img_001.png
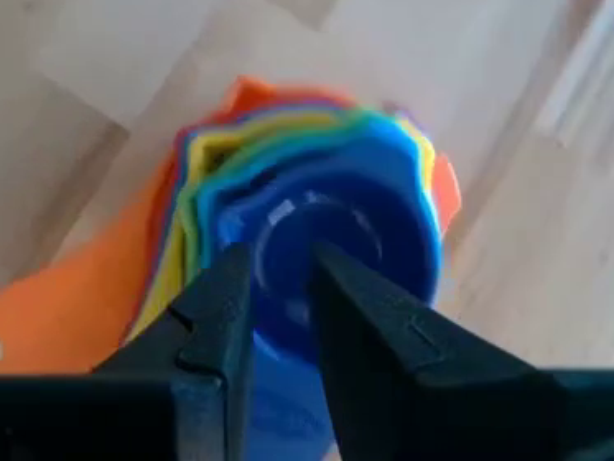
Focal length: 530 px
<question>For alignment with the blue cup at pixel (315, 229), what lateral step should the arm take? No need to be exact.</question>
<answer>My estimate is 1 cm right.</answer>
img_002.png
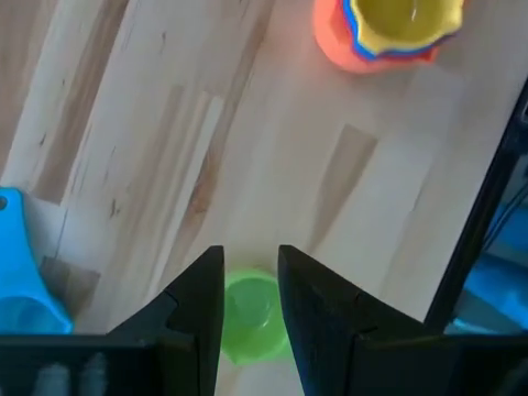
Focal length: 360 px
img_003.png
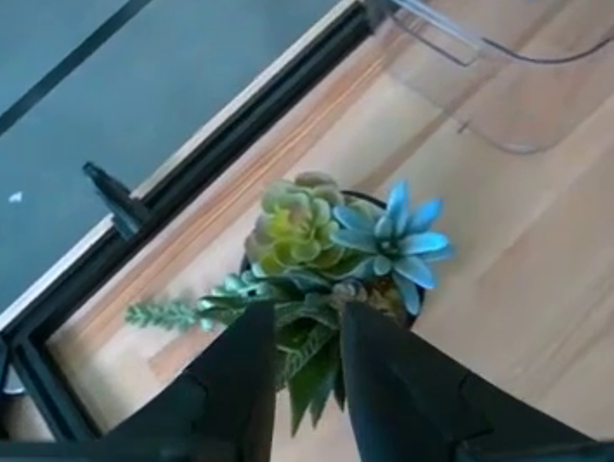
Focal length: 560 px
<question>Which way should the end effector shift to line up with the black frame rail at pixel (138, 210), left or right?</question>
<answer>Left, as far as I can tell.</answer>
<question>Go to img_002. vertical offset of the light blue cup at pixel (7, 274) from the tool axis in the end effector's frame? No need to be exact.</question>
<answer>Jog 7 cm down.</answer>
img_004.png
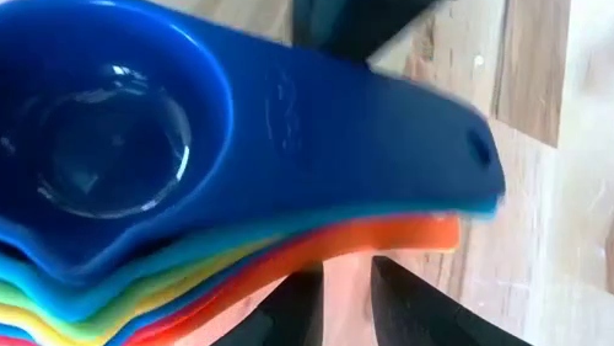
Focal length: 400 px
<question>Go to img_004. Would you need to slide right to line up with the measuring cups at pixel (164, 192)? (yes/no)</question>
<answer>no</answer>
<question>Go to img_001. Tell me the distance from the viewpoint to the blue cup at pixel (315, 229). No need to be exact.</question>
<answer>Maybe 13 cm.</answer>
